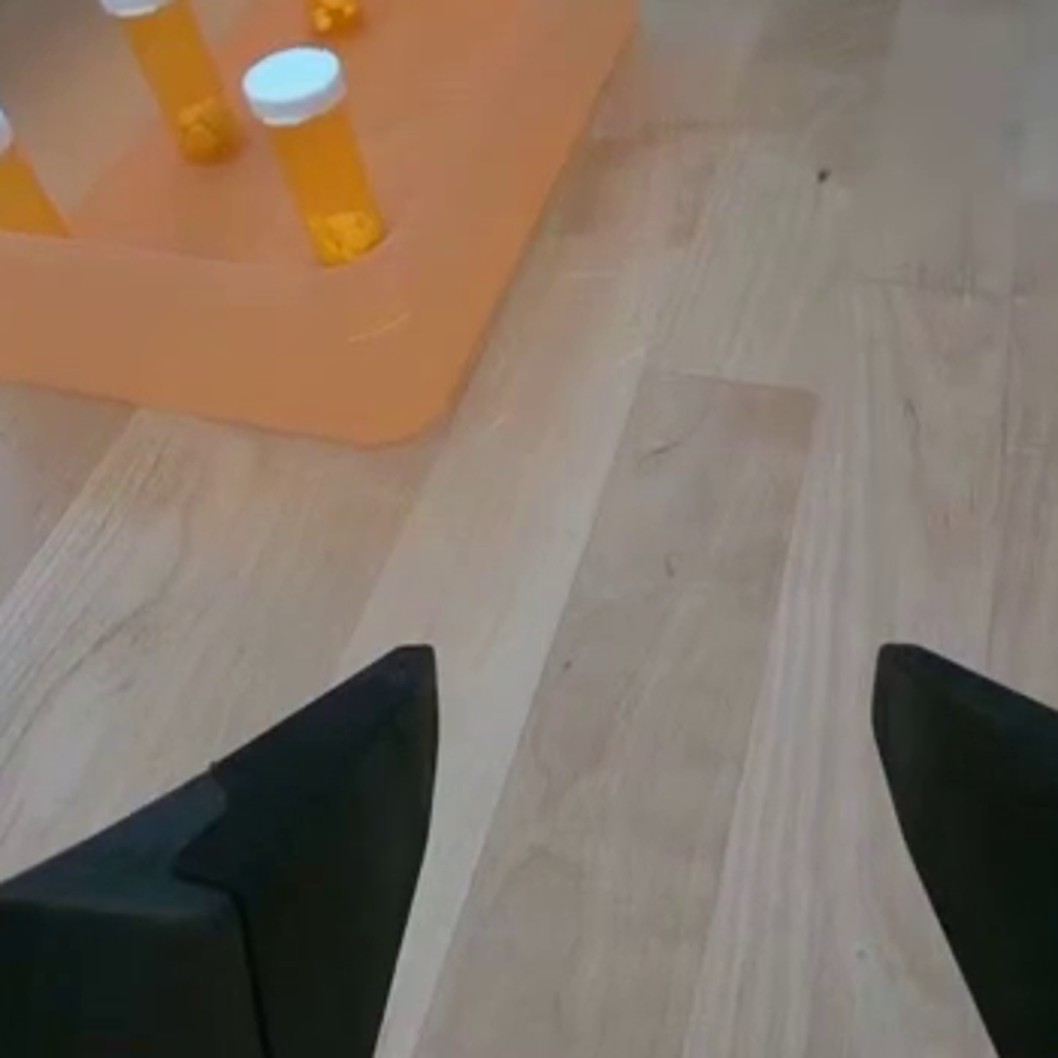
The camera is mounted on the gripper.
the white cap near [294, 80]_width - 27 millimeters
